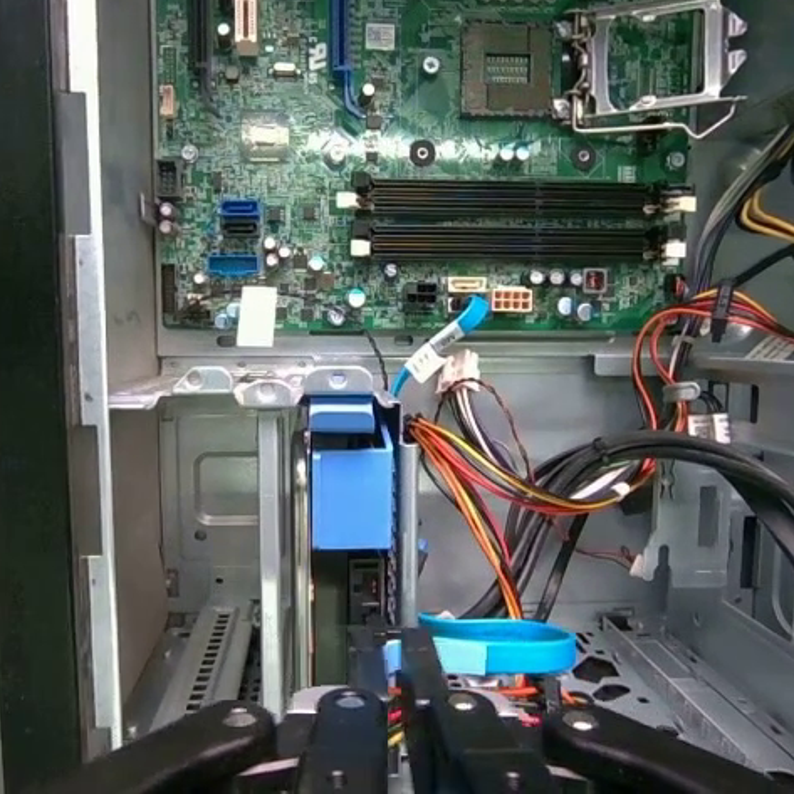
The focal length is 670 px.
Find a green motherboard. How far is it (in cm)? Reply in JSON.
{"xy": [368, 156], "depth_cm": 29.8}
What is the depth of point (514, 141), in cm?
30.1
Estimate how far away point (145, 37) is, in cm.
28.5
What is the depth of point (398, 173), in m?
0.300
